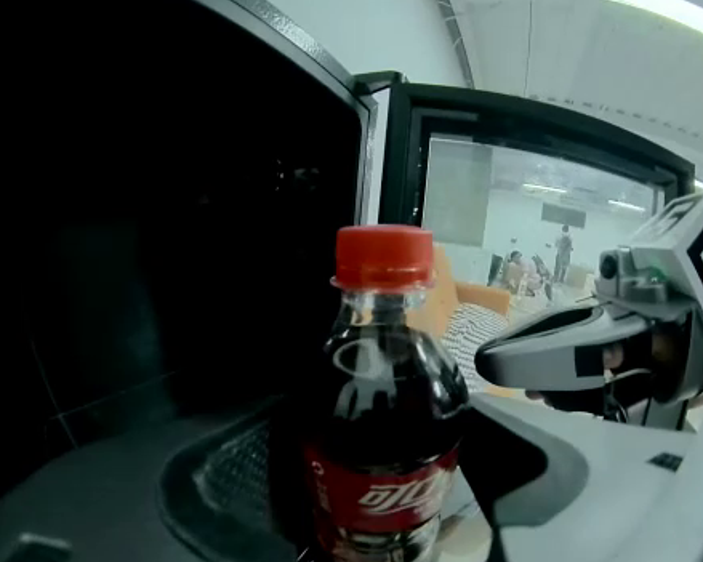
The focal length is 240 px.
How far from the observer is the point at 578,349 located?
94 millimetres

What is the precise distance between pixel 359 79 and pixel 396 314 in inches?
9.73

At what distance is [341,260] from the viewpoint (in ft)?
0.320

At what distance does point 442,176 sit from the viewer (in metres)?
0.229

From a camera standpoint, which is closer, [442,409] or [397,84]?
[442,409]

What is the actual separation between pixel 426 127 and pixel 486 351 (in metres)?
0.210

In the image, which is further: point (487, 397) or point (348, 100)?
point (348, 100)

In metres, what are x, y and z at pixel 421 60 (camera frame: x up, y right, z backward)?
(1.344, 0.398, -1.118)

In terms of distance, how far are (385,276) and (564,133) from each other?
253 millimetres

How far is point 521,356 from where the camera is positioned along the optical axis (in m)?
0.116

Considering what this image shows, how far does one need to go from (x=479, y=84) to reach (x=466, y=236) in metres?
3.158

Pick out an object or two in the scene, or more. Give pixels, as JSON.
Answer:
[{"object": "cola bottle", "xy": [385, 417]}]

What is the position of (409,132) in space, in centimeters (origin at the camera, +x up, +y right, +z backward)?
(13.9, 5.2, -20.0)

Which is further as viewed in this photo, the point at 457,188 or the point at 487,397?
the point at 457,188

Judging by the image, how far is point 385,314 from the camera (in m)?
0.089

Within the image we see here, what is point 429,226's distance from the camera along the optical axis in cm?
24.4

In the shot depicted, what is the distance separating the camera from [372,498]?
8.2 centimetres

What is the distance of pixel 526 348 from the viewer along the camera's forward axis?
0.382ft
